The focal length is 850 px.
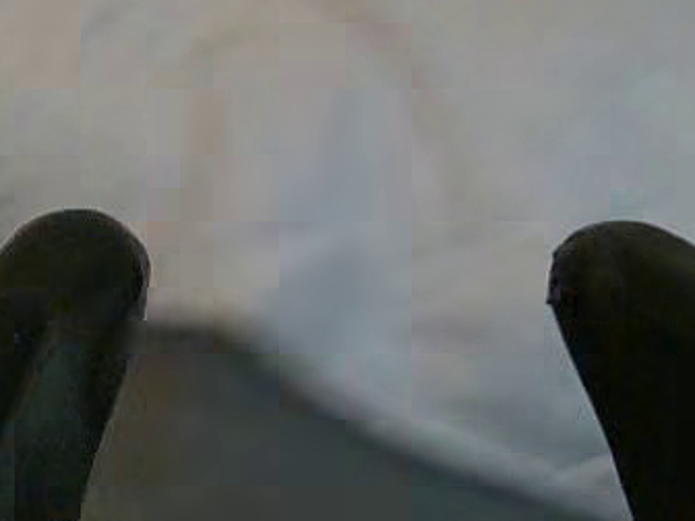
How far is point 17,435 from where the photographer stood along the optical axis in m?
0.06

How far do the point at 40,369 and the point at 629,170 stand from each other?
438 mm

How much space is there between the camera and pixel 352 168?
418 mm

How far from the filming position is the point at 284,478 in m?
0.39

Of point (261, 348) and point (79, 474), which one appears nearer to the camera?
point (79, 474)

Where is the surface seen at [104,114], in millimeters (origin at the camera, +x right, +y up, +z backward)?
(-118, 71, -402)

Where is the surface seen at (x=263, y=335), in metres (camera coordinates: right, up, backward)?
(-0.035, -0.031, -0.357)

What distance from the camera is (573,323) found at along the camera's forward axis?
105mm

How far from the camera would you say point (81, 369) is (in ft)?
0.26

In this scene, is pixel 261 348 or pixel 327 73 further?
pixel 327 73

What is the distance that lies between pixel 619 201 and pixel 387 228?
0.13 metres

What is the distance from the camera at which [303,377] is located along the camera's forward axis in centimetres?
35.8

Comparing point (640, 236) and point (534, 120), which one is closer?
point (640, 236)

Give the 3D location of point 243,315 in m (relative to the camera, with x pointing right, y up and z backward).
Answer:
(-0.044, -0.023, -0.359)

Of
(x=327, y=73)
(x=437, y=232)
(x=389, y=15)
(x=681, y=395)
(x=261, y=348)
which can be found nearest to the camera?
(x=681, y=395)

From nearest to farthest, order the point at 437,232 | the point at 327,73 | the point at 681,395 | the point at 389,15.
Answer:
1. the point at 681,395
2. the point at 437,232
3. the point at 327,73
4. the point at 389,15

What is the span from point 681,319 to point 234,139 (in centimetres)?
34.7

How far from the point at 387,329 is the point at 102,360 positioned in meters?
0.29

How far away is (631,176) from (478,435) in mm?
179

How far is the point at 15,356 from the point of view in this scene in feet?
0.22

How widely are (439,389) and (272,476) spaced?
0.09 m

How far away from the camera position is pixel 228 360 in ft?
1.16

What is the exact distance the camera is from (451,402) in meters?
0.37
